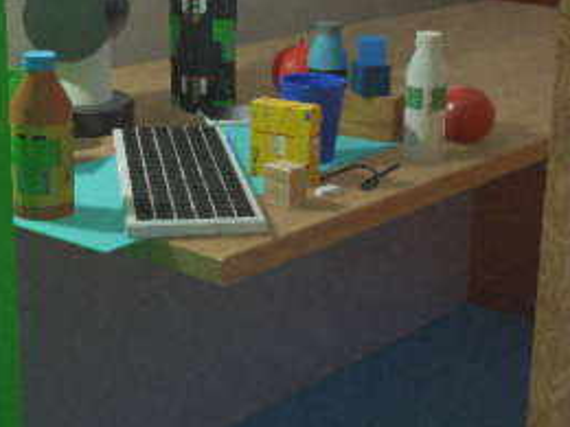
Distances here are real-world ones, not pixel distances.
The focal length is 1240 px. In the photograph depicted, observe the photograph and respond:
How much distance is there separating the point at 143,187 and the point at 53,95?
139 millimetres

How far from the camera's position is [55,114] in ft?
3.839

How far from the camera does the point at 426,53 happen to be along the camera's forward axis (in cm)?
140.0

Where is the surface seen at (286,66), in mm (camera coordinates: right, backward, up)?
(1, -1674, 200)

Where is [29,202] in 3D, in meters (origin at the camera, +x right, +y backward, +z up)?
(-0.244, -1.192, 0.011)

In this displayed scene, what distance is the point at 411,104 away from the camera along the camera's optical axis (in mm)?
1418

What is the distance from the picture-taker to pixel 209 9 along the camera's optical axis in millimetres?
1593

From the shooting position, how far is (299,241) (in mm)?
1195

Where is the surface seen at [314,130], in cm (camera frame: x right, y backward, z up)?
(3.1, -131.4, 8.9)

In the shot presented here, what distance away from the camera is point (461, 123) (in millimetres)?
1472

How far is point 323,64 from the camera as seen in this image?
1.515 m

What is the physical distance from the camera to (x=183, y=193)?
4.043ft

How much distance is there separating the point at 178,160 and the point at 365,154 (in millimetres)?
230

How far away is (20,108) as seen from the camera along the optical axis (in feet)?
3.825
